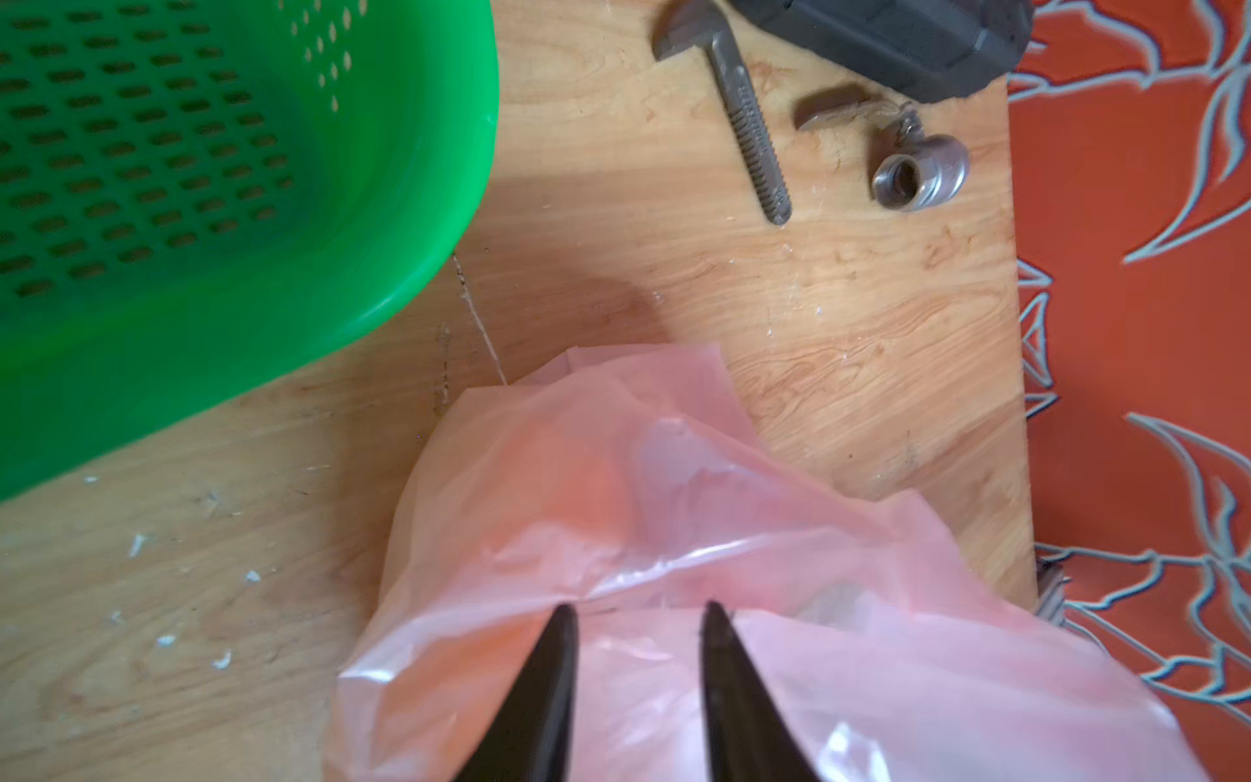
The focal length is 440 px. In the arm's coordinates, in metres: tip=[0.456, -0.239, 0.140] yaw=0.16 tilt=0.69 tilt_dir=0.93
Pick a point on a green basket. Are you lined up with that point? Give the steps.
Green basket: at (170, 170)
Going straight down, the gripper lands at: (491, 497)
Gap right in the image: about -0.101 m
Gap up in the image: about 0.111 m
Image right, in the arm's axes = (cos(yaw), sin(yaw)) = (cos(0.16), sin(0.16)) = (0.987, 0.159)
Image up, in the arm's axes = (-sin(yaw), cos(yaw)) = (-0.159, 0.987)
Move = gap right * image right + gap up * image up = -0.101 * (0.987, 0.159) + 0.111 * (-0.159, 0.987) = (-0.117, 0.093) m
New position = tip + move = (0.456, -0.239) + (-0.117, 0.093) = (0.339, -0.146) m
Length of the move = sqrt((-0.117)^2 + 0.093^2) = 0.149 m
Lined up (within 0.02 m)? 0.149 >= 0.02, so no
